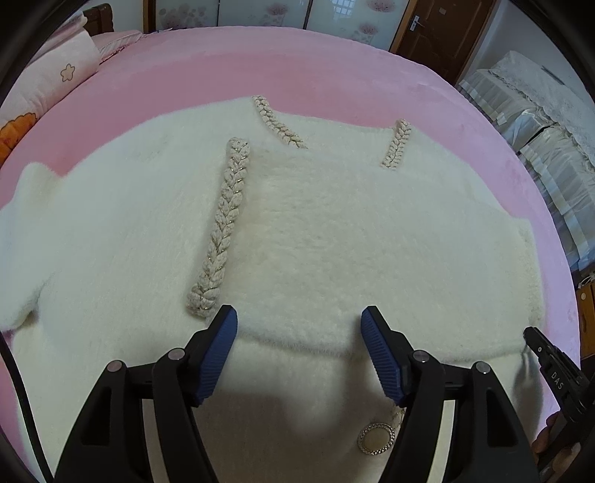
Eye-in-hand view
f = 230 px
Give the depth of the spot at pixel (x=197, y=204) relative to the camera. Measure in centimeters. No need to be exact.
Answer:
Roughly 15cm
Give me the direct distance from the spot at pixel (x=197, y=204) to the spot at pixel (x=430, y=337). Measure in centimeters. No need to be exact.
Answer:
Roughly 18cm
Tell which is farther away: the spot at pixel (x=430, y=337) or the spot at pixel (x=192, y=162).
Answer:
The spot at pixel (x=192, y=162)
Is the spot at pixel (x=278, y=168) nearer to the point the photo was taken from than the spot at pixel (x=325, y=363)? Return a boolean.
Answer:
False
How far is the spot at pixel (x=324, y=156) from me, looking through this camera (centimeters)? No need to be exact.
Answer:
Roughly 19cm
